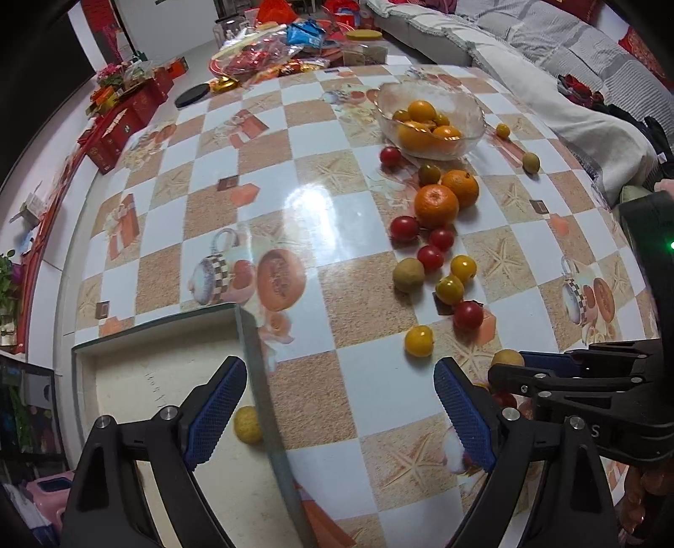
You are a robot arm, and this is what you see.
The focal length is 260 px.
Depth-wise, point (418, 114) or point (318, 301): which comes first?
point (318, 301)
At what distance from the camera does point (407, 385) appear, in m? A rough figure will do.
0.17
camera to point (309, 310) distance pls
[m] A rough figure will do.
0.19
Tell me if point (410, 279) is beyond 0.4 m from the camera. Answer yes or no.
No
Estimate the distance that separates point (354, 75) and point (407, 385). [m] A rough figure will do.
0.45
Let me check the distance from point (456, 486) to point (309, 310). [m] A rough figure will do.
0.18
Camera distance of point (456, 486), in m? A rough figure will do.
0.14
